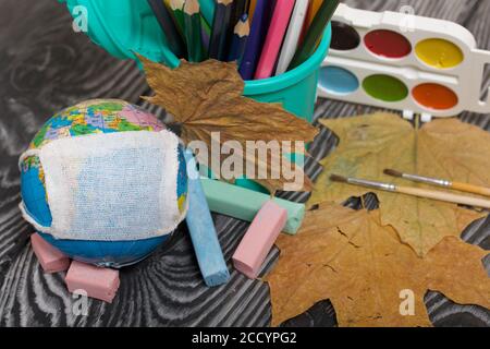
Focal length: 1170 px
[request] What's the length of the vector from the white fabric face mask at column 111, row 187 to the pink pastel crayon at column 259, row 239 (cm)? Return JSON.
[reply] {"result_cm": 8}
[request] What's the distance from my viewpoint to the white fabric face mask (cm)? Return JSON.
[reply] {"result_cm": 50}
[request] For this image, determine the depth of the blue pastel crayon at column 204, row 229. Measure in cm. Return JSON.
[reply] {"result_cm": 55}
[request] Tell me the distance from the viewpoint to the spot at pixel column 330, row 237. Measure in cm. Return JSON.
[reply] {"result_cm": 55}
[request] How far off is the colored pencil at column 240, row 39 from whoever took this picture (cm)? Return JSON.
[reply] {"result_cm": 51}
